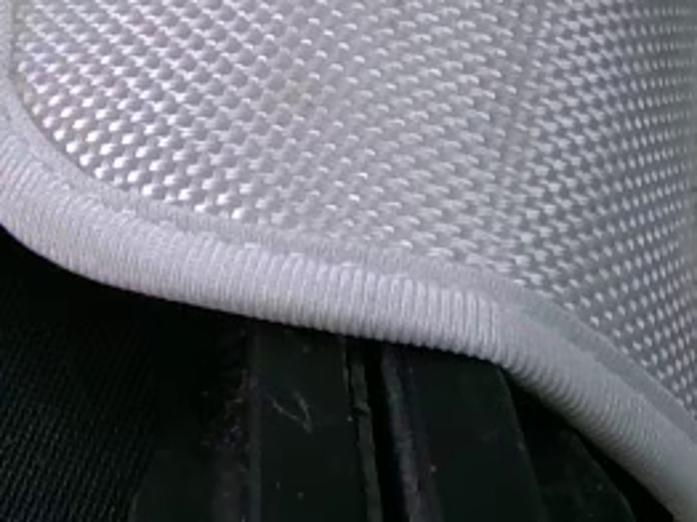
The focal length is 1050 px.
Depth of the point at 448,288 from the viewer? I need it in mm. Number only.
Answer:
73
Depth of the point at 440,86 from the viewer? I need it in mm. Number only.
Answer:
76
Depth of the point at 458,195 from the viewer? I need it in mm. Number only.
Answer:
75
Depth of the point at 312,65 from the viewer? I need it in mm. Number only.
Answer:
76
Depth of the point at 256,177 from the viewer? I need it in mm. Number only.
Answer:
71
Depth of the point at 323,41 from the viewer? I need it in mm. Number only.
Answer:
77
